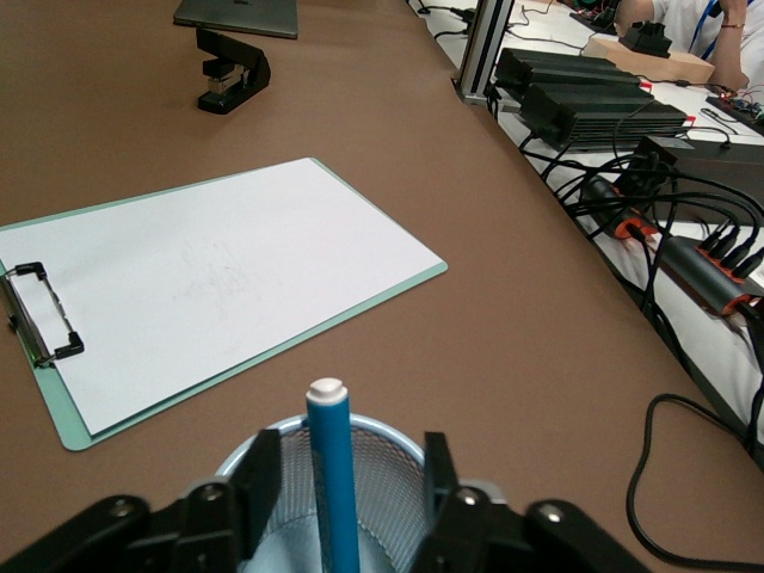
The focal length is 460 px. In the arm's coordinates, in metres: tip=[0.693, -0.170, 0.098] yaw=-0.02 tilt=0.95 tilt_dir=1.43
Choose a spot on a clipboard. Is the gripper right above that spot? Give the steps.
Clipboard: pixel (213, 275)
Spot straight below the gripper: (353, 459)
Error right in the picture ≈ -0.107 m
Error up in the picture ≈ 0.194 m
Picture right, in the arm's axes = (cos(yaw), sin(yaw)) = (cos(-0.02), sin(-0.02)) = (1.000, -0.020)
Picture up, in the arm's axes = (-sin(yaw), cos(yaw)) = (0.020, 1.000)
Move = error right × picture right + error up × picture up = -0.107 × (1.000, -0.020) + 0.194 × (0.020, 1.000) = (-0.103, 0.196) m
Goal = tip + move = (0.693, -0.170) + (-0.103, 0.196) = (0.590, 0.026) m
Distance to move = √((-0.103)² + 0.196²) = 0.221 m
Lined up (within 0.02 m)? 0.221 ≥ 0.02, so no
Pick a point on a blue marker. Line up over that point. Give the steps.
Blue marker: pixel (327, 394)
Spot straight below the gripper: (353, 459)
Error right in the picture ≈ -0.012 m
Error up in the picture ≈ 0.014 m
Picture right, in the arm's axes = (cos(yaw), sin(yaw)) = (cos(-0.02), sin(-0.02)) = (1.000, -0.020)
Picture up, in the arm's axes = (-sin(yaw), cos(yaw)) = (0.020, 1.000)
Move = error right × picture right + error up × picture up = -0.012 × (1.000, -0.020) + 0.014 × (0.020, 1.000) = (-0.012, 0.014) m
Goal = tip + move = (0.693, -0.170) + (-0.012, 0.014) = (0.681, -0.156) m
Distance to move = √((-0.012)² + 0.014²) = 0.018 m
Already lined up (within 0.02 m)? 0.018 < 0.02, so yes
